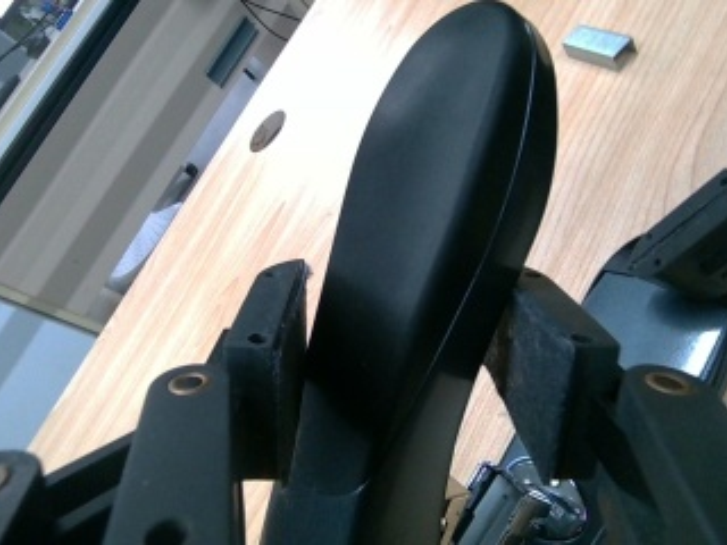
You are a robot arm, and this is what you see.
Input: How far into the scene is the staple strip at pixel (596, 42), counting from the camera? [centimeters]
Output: 25.2 cm
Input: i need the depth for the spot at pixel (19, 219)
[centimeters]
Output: 122.4 cm
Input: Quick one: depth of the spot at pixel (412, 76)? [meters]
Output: 0.080 m
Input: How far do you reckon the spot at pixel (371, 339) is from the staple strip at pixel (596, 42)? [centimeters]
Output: 24.5 cm
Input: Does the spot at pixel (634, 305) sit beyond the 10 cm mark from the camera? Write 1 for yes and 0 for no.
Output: 1
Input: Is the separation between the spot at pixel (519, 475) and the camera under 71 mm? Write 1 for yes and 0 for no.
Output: 0
